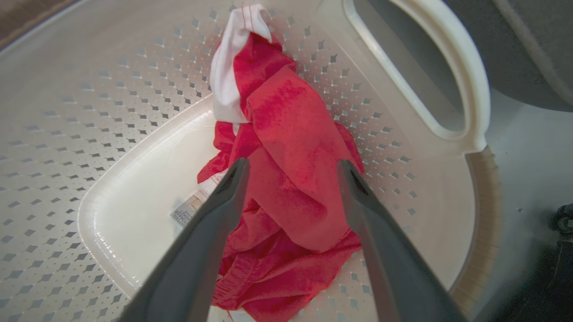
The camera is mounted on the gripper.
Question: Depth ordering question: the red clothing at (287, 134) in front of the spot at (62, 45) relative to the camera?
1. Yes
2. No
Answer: 2. No

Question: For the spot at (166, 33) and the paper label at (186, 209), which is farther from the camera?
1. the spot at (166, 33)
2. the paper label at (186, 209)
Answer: 2. the paper label at (186, 209)

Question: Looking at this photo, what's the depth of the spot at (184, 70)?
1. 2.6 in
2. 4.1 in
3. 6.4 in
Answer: 3. 6.4 in

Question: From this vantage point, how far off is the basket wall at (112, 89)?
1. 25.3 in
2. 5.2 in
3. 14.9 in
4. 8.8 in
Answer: 2. 5.2 in

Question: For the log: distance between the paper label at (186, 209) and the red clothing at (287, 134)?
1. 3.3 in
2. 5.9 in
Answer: 2. 5.9 in

